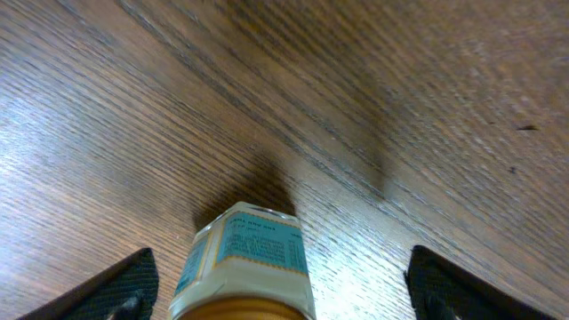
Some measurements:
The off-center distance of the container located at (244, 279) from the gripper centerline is 0.4 in to the left.
